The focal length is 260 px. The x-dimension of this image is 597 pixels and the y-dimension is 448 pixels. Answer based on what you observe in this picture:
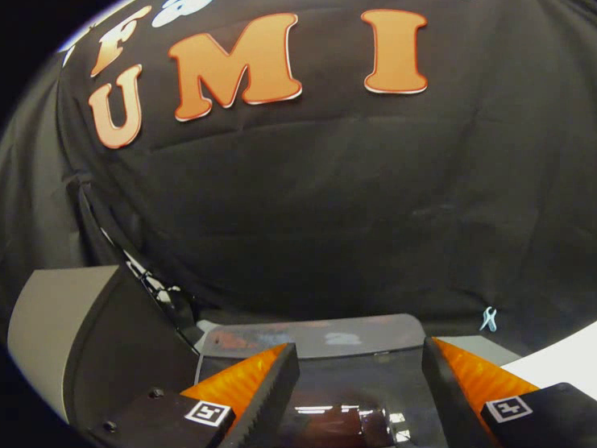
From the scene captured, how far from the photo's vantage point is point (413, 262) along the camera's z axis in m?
0.90

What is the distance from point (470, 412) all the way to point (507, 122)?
839 mm

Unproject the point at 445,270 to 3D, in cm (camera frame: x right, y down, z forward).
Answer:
(56.3, 20.4, 89.5)

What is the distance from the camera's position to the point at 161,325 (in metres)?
1.23

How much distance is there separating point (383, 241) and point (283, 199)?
1.217ft

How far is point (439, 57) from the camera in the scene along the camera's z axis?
494mm

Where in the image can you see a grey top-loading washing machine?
(321, 339)

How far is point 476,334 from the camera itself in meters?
0.93

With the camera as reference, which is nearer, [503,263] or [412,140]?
[412,140]

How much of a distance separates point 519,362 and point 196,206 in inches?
41.20

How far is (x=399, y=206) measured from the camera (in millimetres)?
776

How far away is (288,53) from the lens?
561 mm

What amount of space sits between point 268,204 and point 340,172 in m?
0.26

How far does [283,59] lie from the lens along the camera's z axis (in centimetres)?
57.2

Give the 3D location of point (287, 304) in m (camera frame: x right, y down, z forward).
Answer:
(-0.064, 0.425, 1.173)

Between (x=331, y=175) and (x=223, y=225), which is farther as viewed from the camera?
(x=223, y=225)

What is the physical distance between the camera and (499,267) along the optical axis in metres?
0.79

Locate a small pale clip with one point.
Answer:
(488, 319)

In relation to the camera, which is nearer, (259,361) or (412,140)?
(259,361)
